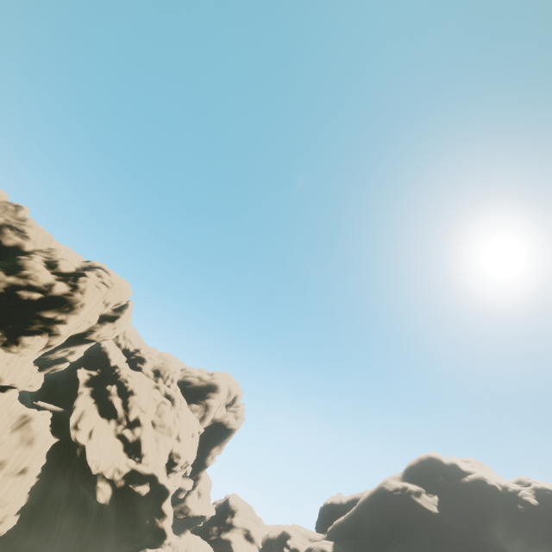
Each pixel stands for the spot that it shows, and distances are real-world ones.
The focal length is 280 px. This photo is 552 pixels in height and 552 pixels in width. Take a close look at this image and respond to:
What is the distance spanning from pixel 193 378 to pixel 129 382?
1031 inches

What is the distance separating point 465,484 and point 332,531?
113 feet

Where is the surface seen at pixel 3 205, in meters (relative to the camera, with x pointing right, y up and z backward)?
(-43.02, 11.08, -43.50)

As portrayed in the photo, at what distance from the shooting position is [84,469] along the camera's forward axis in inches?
1479

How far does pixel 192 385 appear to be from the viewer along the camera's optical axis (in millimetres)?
76188

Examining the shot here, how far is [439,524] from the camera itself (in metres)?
57.7

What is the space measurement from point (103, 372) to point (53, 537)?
2682 centimetres

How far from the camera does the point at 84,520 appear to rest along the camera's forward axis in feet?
118

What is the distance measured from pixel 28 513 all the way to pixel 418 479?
78413 millimetres

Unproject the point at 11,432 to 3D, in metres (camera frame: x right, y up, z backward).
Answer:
(-28.97, -17.16, -30.25)

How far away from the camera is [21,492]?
31312 millimetres

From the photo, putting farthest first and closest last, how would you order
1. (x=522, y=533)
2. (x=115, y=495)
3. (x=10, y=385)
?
(x=522, y=533) > (x=115, y=495) > (x=10, y=385)

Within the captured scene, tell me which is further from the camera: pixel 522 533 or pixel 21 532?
pixel 522 533

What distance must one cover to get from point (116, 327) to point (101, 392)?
1352cm

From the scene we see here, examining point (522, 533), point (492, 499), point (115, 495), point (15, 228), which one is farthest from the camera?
point (492, 499)

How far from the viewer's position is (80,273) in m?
40.1

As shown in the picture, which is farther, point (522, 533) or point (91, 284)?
point (522, 533)

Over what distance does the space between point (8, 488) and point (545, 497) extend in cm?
9567

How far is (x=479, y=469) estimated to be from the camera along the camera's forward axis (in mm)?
78500

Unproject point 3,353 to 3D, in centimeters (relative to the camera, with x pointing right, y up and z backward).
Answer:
(-3067, -870, -3111)

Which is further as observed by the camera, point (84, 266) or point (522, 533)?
point (522, 533)

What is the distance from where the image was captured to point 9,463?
99.2ft

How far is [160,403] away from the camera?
181 ft
